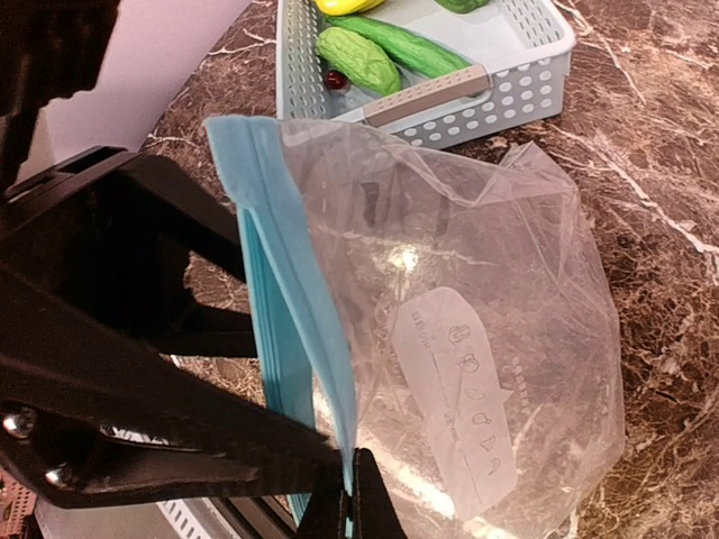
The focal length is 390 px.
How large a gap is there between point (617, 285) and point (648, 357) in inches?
2.01

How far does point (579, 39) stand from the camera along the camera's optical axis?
0.847 ft

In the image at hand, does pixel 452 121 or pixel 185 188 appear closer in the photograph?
pixel 185 188

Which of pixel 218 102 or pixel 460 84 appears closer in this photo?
pixel 460 84

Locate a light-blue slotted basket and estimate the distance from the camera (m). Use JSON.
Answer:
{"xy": [527, 67], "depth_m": 0.199}

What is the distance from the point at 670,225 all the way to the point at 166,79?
2.142 ft

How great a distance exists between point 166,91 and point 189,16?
0.425 ft

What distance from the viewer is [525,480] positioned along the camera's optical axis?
8.01 inches

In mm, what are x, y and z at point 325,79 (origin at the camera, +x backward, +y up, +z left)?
(-348, 189, 23)

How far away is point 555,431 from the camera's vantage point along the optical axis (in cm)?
20.5

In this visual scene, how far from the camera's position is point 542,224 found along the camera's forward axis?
23.8 cm

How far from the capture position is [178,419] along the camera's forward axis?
59 millimetres

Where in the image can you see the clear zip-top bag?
(506, 280)

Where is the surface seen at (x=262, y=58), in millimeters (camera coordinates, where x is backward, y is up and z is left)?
(-441, 275, 113)

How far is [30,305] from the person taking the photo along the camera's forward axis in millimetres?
49

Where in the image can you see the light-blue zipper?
(285, 258)

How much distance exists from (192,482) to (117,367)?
0.037 meters

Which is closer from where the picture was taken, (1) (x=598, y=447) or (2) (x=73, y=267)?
(2) (x=73, y=267)

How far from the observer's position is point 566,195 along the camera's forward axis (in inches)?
9.20

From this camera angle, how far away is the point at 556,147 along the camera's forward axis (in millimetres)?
247
